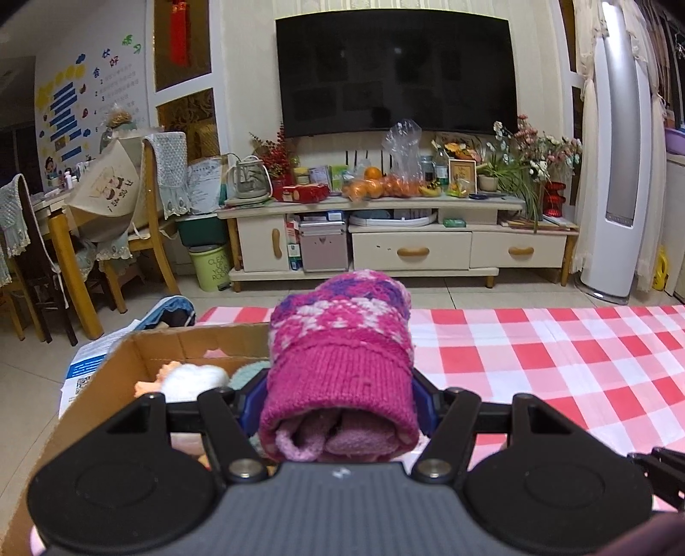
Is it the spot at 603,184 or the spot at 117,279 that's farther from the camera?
The spot at 117,279.
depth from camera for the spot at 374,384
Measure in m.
Around 0.09 meters.
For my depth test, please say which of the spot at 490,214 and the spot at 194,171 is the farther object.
The spot at 194,171.
